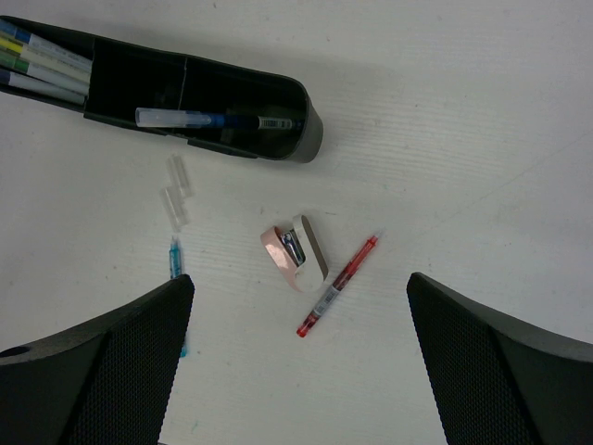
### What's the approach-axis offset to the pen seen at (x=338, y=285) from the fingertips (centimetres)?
Around 8.7 cm.

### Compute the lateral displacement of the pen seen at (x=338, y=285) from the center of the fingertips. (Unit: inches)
Right: 1.3 in.

